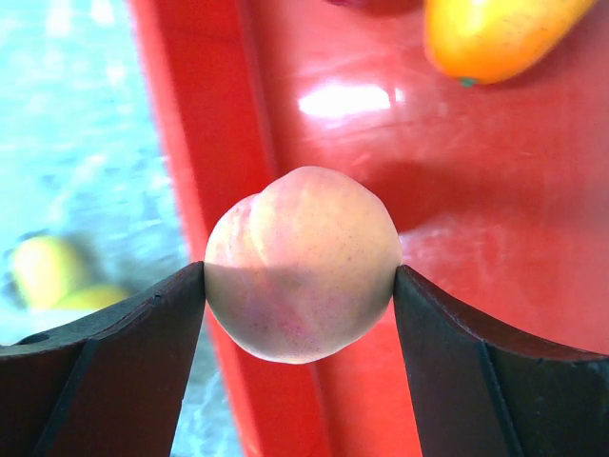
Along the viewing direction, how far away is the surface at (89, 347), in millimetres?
72 mm.
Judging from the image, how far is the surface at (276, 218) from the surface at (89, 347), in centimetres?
7.0 cm.
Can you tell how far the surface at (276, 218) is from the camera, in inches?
5.1 in.
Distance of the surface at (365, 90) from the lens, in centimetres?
21.5 cm.
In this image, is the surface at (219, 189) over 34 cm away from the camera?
No.
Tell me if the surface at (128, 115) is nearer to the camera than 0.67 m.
Yes.
